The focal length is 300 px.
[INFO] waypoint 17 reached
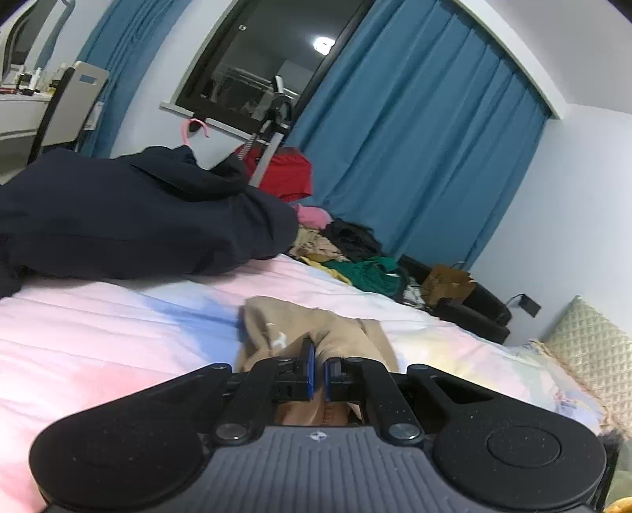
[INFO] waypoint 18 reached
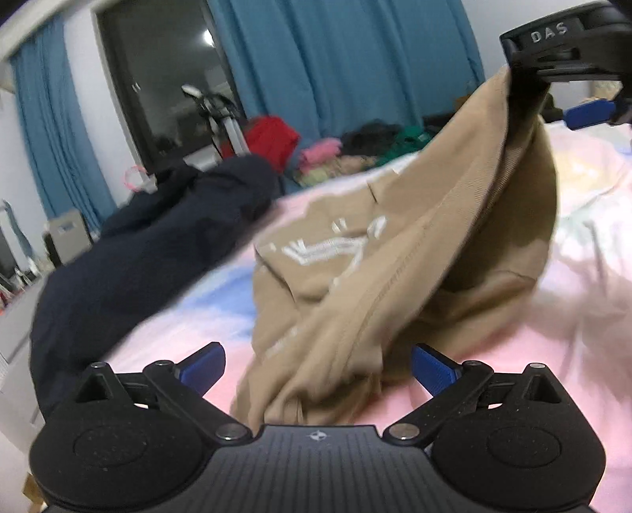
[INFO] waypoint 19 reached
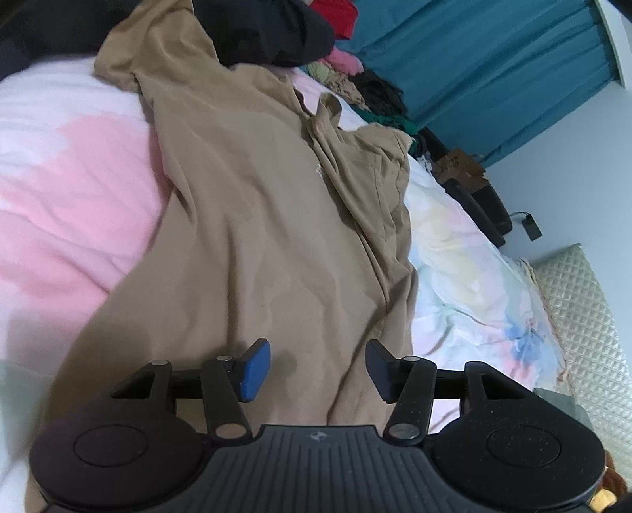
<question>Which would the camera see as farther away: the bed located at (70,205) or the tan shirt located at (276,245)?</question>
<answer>tan shirt</answer>
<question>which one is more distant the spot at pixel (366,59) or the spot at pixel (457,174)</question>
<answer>spot at pixel (457,174)</answer>
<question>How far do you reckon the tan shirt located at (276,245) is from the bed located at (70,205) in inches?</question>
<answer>6.8</answer>
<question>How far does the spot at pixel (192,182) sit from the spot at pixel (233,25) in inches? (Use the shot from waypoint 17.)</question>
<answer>67.9</answer>
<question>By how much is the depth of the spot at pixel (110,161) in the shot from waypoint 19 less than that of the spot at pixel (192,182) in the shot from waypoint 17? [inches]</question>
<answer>8.1</answer>
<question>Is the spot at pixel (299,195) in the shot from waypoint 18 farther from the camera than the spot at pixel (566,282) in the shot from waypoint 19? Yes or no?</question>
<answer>No.</answer>
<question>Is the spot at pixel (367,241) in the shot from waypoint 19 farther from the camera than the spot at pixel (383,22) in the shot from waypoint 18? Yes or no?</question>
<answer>No.</answer>
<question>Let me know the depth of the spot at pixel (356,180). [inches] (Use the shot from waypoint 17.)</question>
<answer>68.3</answer>
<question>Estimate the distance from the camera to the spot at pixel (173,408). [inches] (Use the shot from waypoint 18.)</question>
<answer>2.7</answer>
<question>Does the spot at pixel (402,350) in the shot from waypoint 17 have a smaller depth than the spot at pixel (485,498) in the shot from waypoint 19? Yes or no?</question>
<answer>No.</answer>
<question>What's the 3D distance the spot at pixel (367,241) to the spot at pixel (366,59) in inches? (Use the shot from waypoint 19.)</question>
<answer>59.8</answer>
